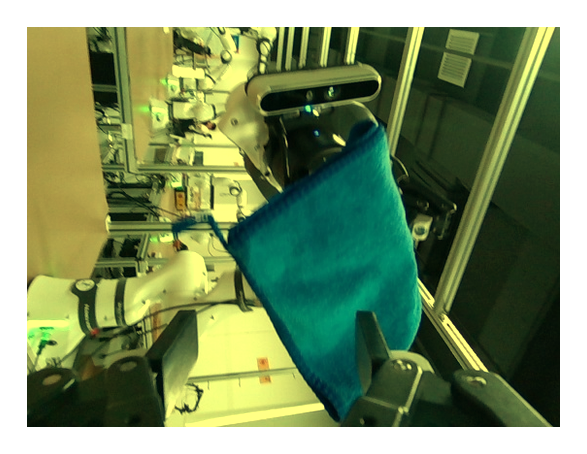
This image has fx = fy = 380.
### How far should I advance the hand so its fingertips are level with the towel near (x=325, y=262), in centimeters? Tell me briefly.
The towel near (x=325, y=262) is 6.7 centimeters ahead.

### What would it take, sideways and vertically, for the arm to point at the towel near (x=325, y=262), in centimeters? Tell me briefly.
Move 2.6 centimeters right and 1.7 centimeters up to align with the towel near (x=325, y=262).

